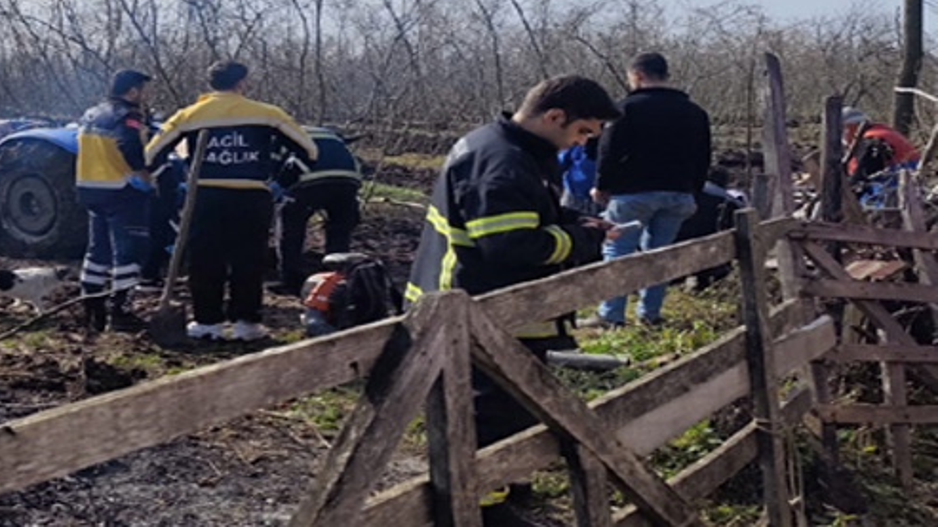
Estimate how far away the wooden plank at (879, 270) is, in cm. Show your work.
Edges: (845, 268), (904, 269)
Real size ≈ 30.4 cm
Size in pixels = sqrt((904 - 845)^2 + (269 - 268)^2) = 59 px
Focal length ≈ 1040 px
Depth = focal length * real size / size in pixels = 1040 * 30.4 / 59 = 535.9 cm
